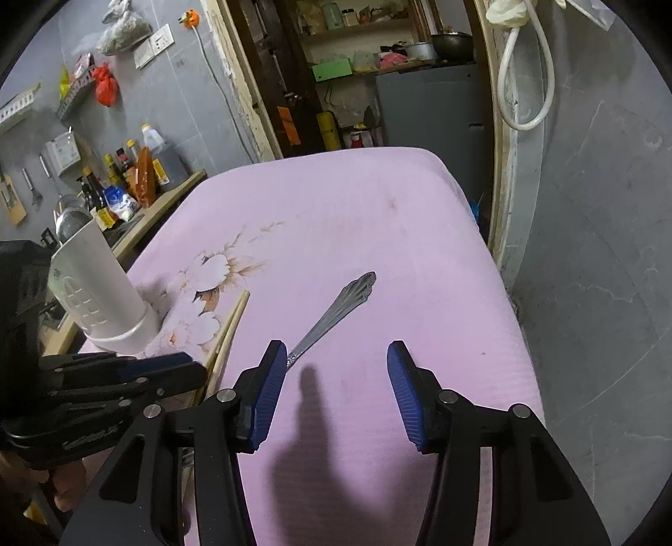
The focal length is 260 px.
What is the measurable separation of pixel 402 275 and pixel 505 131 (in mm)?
698

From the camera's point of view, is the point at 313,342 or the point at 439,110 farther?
the point at 439,110

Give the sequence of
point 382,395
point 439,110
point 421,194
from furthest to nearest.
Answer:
point 439,110 > point 421,194 > point 382,395

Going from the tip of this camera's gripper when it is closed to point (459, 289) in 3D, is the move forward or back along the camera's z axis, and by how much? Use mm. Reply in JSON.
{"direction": "forward", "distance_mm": 24}

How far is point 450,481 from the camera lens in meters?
0.043

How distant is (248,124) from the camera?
625mm

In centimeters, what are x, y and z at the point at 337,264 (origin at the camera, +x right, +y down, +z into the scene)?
(0.3, -1.3, 20.5)

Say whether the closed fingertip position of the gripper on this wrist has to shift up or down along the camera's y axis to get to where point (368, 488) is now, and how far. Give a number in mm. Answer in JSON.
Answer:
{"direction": "down", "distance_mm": 60}

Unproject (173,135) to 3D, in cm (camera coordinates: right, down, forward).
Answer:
(-52.9, -47.8, 63.3)

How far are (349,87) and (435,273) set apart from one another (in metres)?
1.916

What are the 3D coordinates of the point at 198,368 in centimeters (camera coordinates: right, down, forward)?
(-9.1, 5.9, 15.0)

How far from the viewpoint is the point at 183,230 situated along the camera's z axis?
1.170 feet

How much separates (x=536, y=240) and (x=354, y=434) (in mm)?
900

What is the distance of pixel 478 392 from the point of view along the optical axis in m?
0.106

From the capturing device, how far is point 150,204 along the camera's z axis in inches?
25.55

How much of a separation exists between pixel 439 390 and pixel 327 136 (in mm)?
1687

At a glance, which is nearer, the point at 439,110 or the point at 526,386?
the point at 526,386

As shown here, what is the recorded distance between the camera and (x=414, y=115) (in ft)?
2.732

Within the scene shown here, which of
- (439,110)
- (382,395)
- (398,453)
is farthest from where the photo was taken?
(439,110)

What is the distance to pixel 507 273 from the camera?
2.861ft

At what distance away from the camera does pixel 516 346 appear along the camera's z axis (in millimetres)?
120

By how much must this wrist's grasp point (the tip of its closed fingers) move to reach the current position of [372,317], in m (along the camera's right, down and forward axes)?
(0.023, -0.014, 0.031)

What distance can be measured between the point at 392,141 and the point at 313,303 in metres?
0.979

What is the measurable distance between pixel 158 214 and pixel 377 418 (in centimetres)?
70.1

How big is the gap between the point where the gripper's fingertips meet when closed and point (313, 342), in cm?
3.3

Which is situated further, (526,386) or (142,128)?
(142,128)

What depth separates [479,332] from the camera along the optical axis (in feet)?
0.422
